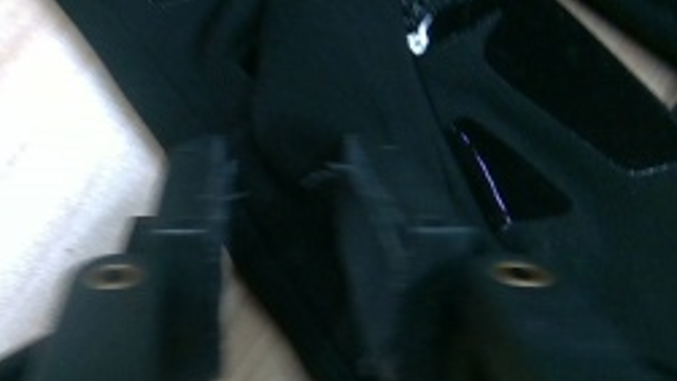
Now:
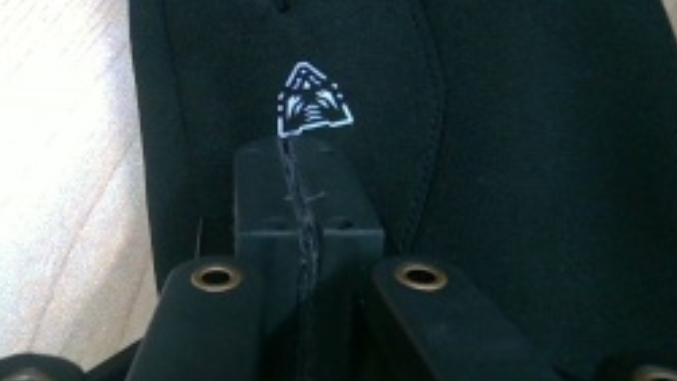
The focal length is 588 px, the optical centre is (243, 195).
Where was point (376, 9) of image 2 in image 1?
out of view
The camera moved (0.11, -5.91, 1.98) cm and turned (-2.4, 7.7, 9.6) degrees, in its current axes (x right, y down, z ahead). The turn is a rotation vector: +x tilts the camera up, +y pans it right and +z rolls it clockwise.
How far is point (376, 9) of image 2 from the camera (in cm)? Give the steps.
Same point in image 1: out of view, so can't triangulate
Depth by eye ≈ 12.7 cm
